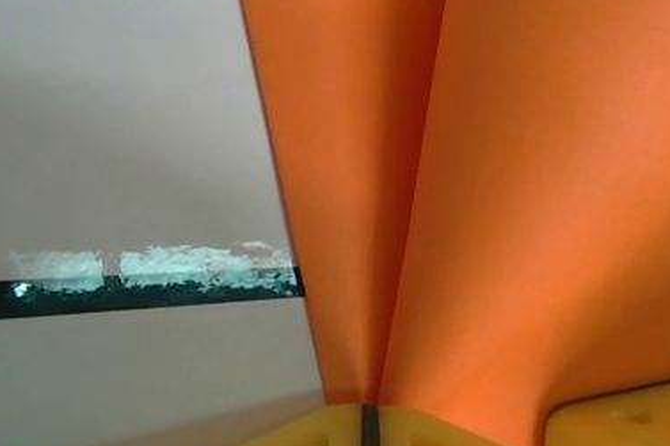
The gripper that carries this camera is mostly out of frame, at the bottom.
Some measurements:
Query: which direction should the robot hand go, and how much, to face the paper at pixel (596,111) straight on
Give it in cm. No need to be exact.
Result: 3 to the right, then 4 up
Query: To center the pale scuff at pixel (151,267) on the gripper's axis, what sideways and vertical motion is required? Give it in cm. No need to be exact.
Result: 3 to the left, then 3 up
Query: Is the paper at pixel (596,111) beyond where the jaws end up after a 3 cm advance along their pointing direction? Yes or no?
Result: no
